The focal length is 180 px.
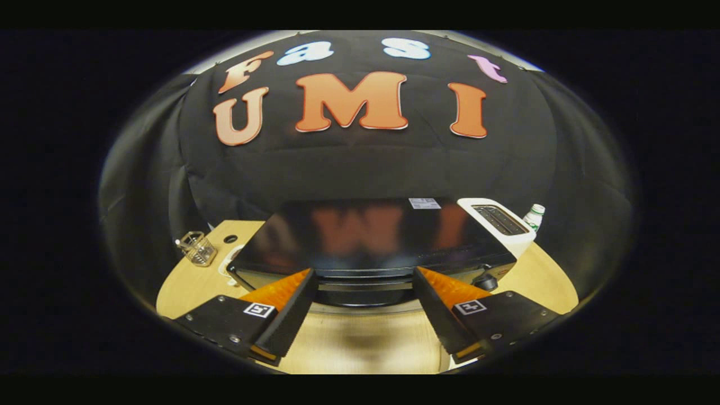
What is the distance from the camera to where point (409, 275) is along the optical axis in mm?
182

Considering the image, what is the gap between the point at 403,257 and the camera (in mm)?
208

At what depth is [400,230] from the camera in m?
0.264

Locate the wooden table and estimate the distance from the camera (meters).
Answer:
(365, 343), 0.243 meters

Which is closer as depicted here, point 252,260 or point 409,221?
point 252,260

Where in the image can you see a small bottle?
[534, 216]

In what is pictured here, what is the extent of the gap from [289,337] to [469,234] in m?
0.266

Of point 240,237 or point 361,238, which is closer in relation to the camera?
point 361,238

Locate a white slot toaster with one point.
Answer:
[500, 222]

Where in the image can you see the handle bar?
(365, 297)

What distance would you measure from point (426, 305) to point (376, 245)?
5.05 inches

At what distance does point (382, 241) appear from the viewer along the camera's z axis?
9.45 inches

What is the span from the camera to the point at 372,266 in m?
0.195

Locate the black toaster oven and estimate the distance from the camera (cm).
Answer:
[365,236], 25.1 cm

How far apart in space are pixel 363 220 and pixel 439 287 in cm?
19.9

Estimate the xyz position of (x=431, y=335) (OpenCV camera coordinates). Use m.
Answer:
(0.123, 0.264, 0.243)

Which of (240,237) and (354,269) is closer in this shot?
(354,269)

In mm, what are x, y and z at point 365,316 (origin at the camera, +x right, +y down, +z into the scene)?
(2, 242, 306)

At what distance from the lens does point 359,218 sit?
30.2 centimetres

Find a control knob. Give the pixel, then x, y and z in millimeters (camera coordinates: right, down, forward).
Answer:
(486, 281), at (168, 113, 193)

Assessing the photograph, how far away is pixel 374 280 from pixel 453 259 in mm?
99

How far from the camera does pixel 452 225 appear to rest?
0.888ft

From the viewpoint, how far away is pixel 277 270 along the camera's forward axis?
18.6 centimetres
